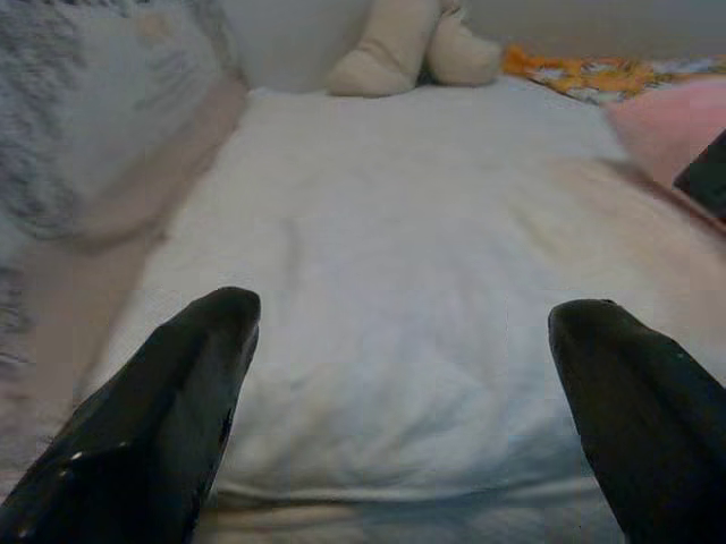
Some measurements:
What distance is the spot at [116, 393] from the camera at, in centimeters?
6.4
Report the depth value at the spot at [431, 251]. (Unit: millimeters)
509
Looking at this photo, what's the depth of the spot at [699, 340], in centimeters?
39.6
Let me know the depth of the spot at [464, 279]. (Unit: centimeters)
46.2
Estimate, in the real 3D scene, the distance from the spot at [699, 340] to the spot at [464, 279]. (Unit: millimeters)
205
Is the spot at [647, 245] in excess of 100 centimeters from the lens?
No
